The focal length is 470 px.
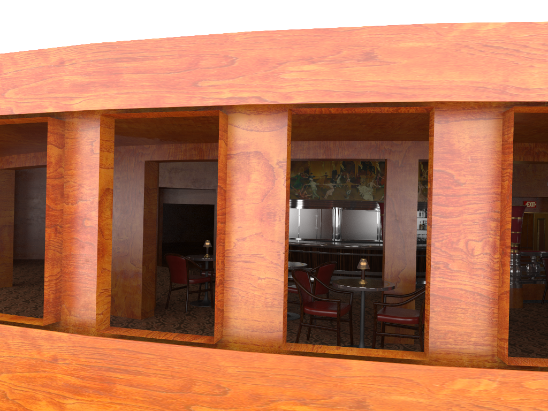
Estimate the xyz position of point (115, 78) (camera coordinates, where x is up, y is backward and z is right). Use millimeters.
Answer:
(851, -3033, -1014)

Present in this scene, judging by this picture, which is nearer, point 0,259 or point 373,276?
point 0,259

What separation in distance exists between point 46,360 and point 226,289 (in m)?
1.32

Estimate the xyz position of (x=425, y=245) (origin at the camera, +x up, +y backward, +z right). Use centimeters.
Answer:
(-86, -1222, 389)

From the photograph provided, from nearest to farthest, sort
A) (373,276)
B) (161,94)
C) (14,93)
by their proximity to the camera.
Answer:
(161,94), (14,93), (373,276)

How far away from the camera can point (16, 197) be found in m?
12.6

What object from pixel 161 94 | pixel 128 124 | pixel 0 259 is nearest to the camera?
pixel 161 94

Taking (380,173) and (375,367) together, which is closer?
(375,367)

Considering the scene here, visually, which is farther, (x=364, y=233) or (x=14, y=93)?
(x=364, y=233)

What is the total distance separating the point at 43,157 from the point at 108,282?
4.71 m

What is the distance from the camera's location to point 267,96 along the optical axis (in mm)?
2789

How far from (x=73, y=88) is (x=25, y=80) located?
0.42 m

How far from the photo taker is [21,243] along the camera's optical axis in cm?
1264

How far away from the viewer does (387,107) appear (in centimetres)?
274

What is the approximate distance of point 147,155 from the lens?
6.09m

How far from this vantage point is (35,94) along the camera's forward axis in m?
3.23

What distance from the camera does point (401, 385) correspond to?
2655mm

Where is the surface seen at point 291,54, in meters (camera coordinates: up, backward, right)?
(0.92, -2.77, 0.10)

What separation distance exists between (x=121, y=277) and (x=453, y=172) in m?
4.75

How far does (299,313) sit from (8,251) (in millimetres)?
5324

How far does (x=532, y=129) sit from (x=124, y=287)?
5.04 meters

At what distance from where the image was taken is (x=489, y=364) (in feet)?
9.19

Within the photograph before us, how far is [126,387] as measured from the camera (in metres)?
3.00
